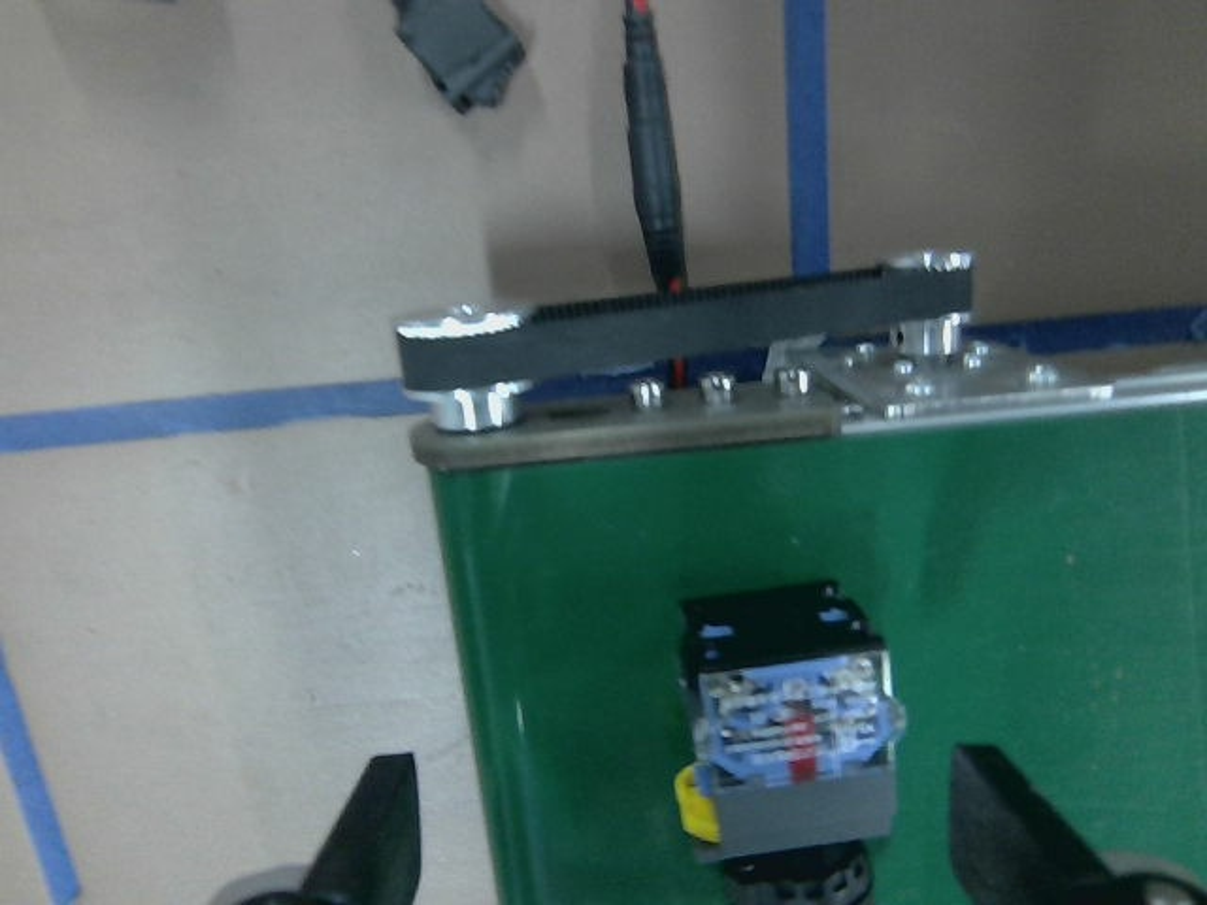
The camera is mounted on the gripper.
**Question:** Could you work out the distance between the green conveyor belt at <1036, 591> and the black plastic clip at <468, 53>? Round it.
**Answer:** 0.17 m

